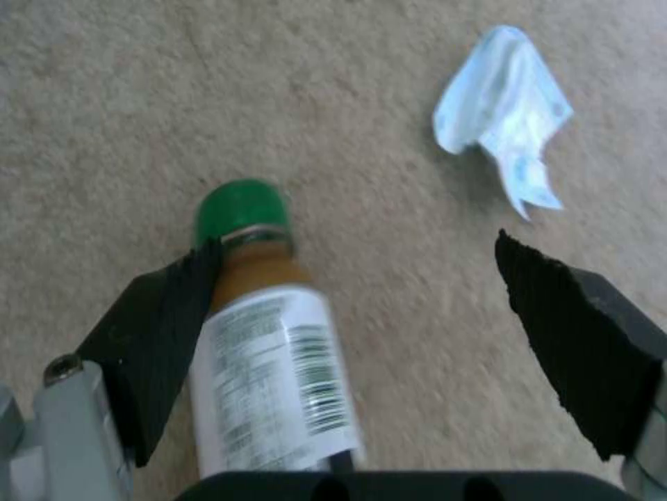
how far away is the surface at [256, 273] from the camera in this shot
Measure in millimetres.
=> Approx. 119 millimetres.
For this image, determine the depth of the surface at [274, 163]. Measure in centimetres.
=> Approx. 18.1 centimetres.
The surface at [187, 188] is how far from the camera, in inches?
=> Approx. 6.4 inches.
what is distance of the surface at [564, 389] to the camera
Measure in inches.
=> Approx. 3.6 inches.
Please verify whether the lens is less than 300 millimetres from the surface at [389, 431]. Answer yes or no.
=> Yes.
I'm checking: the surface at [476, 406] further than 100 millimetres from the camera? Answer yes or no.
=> Yes.
